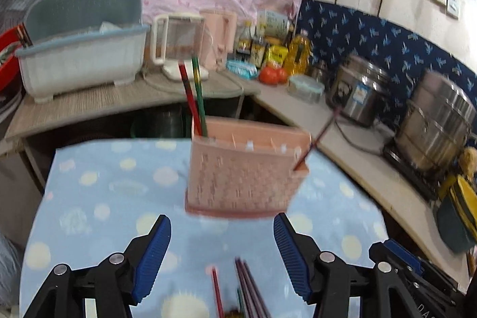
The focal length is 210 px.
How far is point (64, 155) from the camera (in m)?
0.384
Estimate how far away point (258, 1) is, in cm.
87.3
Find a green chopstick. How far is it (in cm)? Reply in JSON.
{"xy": [199, 93], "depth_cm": 27.9}
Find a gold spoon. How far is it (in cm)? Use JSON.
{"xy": [233, 317], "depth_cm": 20.8}
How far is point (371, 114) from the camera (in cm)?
68.1
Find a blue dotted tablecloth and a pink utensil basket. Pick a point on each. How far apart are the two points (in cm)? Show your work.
Blue dotted tablecloth: at (102, 199), depth ≈ 32.0 cm
Pink utensil basket: at (240, 176), depth ≈ 28.6 cm
Gap across the image ≈ 23.9 cm
Depth gap = 32.0 − 28.6 = 3.4 cm
Straight-line distance = √(gap across the image² + depth gap²) = √(23.9² + 3.4²) = 24.1 cm
